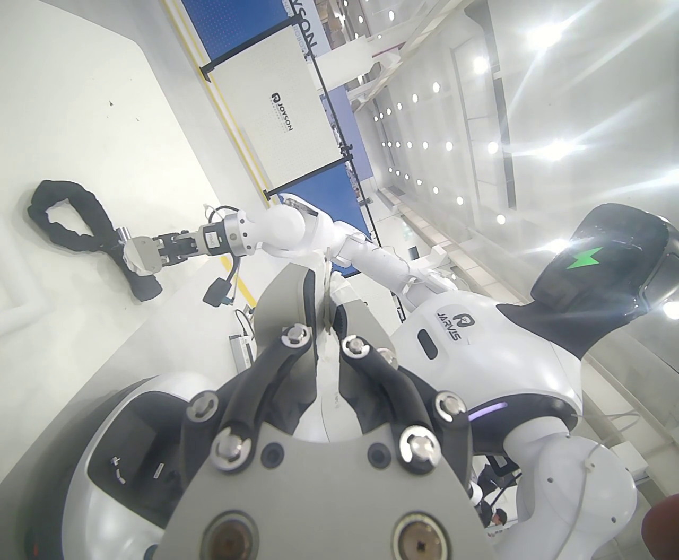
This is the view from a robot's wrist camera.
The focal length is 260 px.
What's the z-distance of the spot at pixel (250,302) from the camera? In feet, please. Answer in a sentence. It's 6.6 feet away.
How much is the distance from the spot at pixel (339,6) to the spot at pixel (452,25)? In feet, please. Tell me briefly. Somewhere around 7.5 feet.
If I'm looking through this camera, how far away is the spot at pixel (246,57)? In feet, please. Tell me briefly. Looks like 8.5 feet.
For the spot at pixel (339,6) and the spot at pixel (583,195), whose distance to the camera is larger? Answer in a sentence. The spot at pixel (339,6) is the more distant one.
